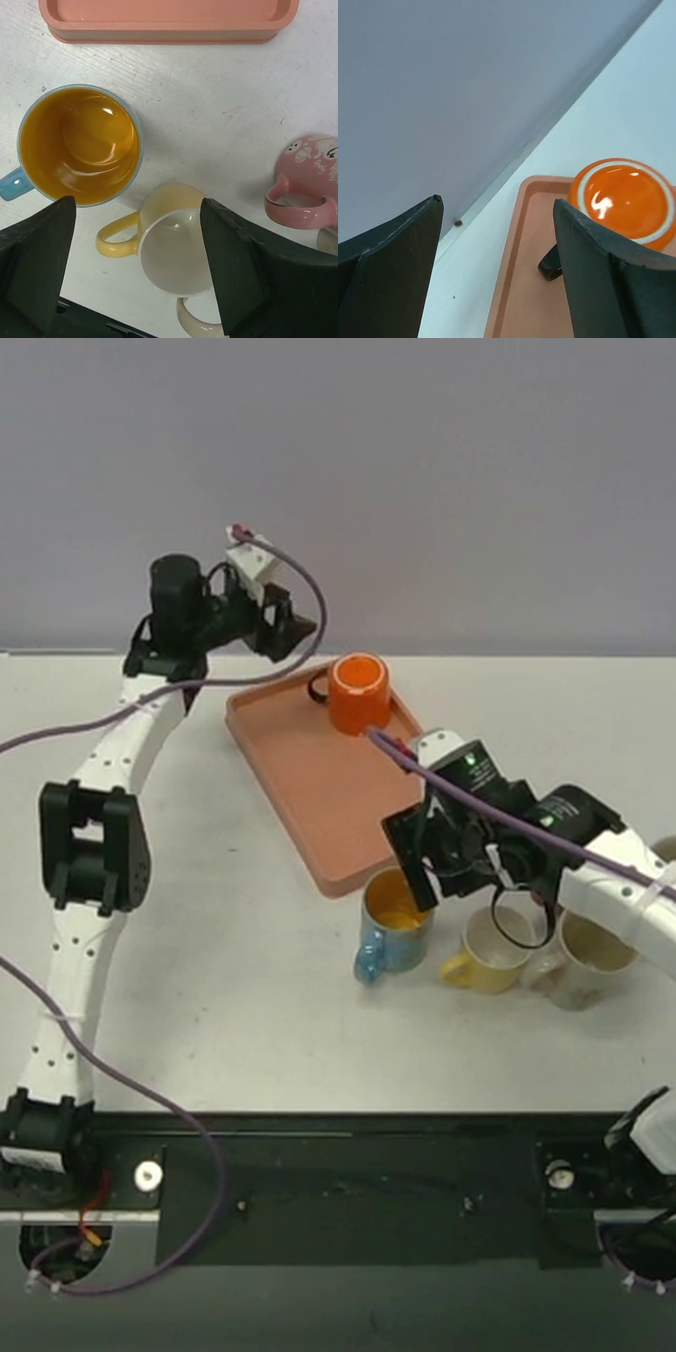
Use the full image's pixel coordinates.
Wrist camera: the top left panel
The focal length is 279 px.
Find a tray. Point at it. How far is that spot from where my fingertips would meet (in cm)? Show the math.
Where the fingertips would meet: at (137, 202), depth ≈ 14.9 cm
Tray: at (166, 20), depth ≈ 26.1 cm
Forward = object depth - fingertip depth = 26.1 - 14.9 = 11.2 cm
Right of the fingertips ≈ 2.5 cm
Down from the fingertips ≈ -15.8 cm
Total distance = √(forward² + right² + down²) = √(11.2² + 2.5² + (-15.8)²) = 19.5 cm
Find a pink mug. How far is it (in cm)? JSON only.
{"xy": [321, 179], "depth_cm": 23.2}
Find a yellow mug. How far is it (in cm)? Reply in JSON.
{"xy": [176, 239], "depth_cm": 30.5}
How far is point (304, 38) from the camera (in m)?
0.280
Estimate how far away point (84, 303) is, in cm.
34.9
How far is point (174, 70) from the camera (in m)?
0.284
